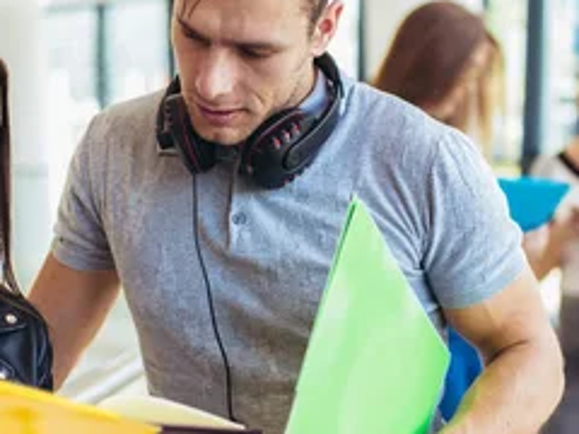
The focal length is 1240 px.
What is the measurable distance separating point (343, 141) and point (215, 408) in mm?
326

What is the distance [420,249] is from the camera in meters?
1.34

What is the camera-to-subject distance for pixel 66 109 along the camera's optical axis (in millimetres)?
16273

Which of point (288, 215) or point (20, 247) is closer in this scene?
point (288, 215)

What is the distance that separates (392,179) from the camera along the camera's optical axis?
1340 mm

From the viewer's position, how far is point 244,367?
1.33 m

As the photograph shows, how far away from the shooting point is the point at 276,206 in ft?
4.38

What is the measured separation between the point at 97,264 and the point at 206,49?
373 millimetres

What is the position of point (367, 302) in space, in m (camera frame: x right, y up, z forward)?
(0.07, -0.08, 1.13)

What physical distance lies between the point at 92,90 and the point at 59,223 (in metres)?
15.1

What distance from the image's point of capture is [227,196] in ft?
4.44

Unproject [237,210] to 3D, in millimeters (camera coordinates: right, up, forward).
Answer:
(-56, 6, 1339)

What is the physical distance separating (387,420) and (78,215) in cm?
50

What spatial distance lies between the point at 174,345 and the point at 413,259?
0.28 metres

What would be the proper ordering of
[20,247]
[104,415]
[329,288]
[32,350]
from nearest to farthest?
1. [104,415]
2. [329,288]
3. [32,350]
4. [20,247]

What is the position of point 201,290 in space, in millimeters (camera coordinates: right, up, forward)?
(-96, -80, 1350)

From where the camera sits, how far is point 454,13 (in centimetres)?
256

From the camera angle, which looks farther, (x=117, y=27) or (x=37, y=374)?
(x=117, y=27)

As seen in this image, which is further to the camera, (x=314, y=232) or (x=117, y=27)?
(x=117, y=27)

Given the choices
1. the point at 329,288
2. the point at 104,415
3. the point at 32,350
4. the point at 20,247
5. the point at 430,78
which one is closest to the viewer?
the point at 104,415

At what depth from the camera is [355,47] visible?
11.3m

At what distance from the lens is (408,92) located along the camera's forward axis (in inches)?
101

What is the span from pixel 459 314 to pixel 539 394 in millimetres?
124
